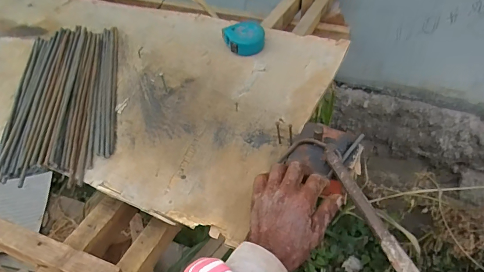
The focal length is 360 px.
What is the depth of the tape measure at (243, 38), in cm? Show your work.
Endpoints: (222, 36), (265, 36)
Physical size: about 9.2 cm
Apparent size = 265 - 222 = 43 px
Distance = focal length * physical size / apparent size = 360 * 9.2 / 43 = 77.0 cm
